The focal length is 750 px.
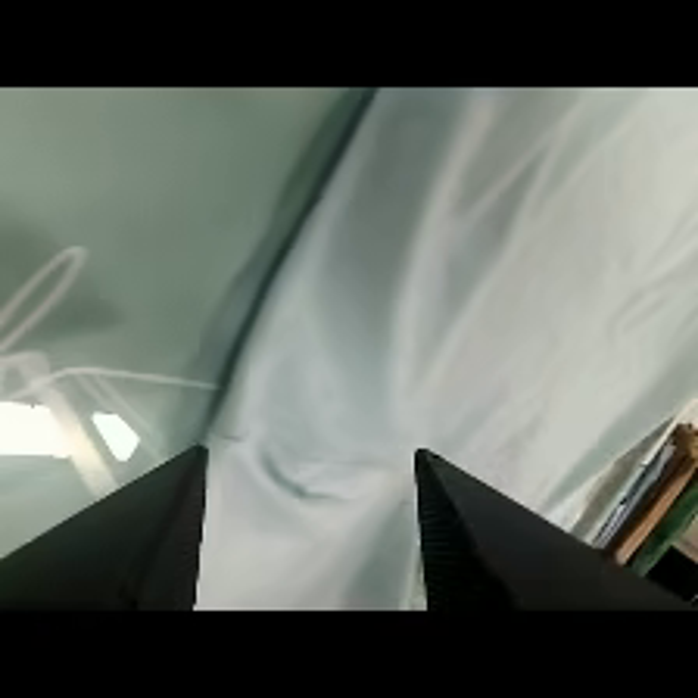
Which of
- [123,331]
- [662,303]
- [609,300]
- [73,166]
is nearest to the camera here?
[73,166]

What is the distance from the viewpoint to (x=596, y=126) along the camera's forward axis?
300mm

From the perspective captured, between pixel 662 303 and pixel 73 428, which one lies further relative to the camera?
pixel 662 303

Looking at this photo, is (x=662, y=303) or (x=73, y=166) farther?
(x=662, y=303)

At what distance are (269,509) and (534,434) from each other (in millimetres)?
248

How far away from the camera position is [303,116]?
18.0 centimetres

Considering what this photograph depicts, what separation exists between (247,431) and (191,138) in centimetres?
10.2

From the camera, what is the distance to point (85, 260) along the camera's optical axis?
0.514 ft

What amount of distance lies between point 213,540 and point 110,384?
0.10 m

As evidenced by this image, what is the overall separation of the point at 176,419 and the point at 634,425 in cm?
58.1

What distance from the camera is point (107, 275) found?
16.3cm

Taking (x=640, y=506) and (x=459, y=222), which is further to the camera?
(x=640, y=506)

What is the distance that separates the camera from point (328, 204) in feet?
0.67

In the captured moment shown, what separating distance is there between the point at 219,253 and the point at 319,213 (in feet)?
0.11

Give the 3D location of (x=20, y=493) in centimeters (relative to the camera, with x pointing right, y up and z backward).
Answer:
(-7.3, -3.2, -18.1)

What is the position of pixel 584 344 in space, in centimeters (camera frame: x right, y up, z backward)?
(15.3, 1.0, -44.1)

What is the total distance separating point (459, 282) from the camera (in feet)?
0.93

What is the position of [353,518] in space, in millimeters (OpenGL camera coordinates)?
(13, -71, -335)

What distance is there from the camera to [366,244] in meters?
0.23

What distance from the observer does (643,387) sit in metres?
0.63

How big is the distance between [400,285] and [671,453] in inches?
35.23

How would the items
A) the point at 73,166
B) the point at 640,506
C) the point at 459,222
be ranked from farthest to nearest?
the point at 640,506, the point at 459,222, the point at 73,166

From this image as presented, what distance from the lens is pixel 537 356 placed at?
39.3 cm
